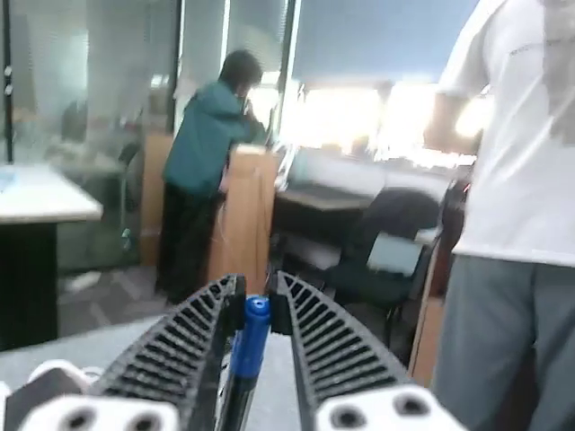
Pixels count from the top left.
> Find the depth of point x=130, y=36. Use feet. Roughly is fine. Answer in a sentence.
Along the camera's viewing axis, point x=130, y=36 is 7 ft out.
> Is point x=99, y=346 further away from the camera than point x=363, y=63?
no
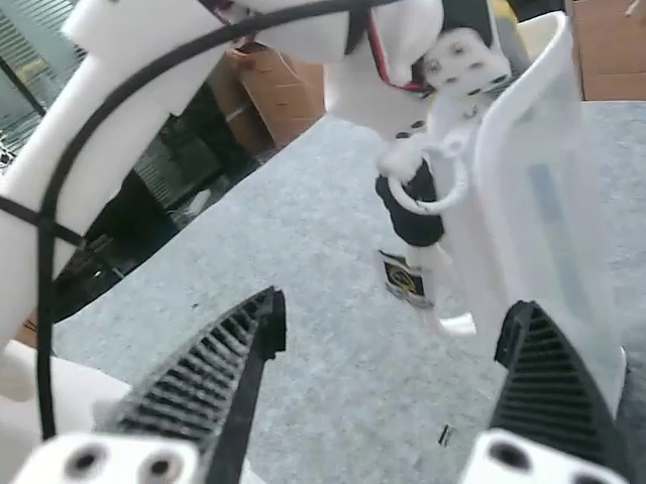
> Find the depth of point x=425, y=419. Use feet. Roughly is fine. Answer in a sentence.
Along the camera's viewing axis, point x=425, y=419 is 1 ft out.
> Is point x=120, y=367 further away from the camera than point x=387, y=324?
yes
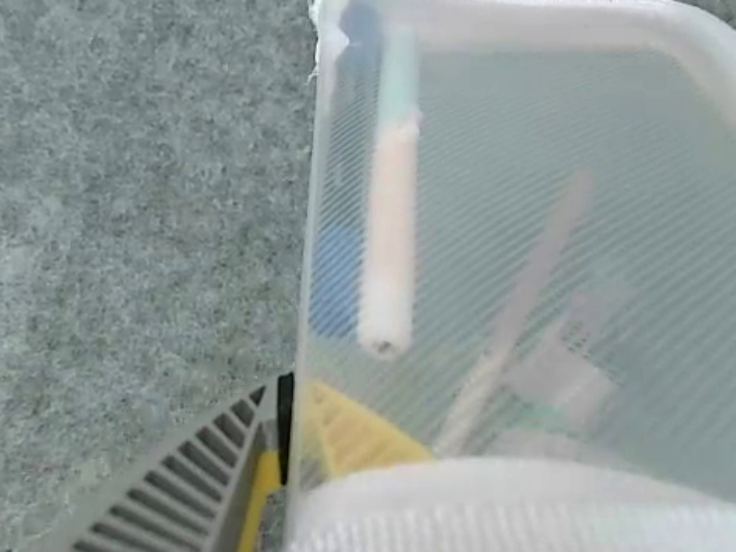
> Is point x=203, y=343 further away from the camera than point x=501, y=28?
yes
